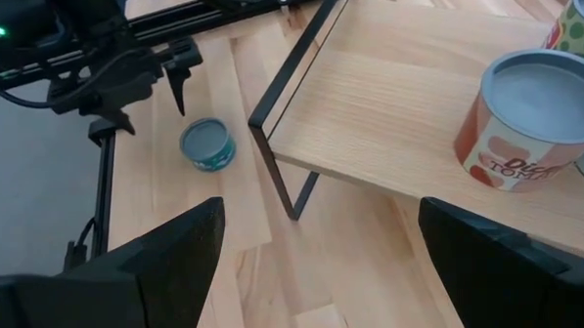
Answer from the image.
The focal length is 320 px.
To grasp the orange label at column 514, row 158, the jaws have to slide right.
The fingertips would draw even with the orange label at column 514, row 158 after a forward move of 6.3 cm.
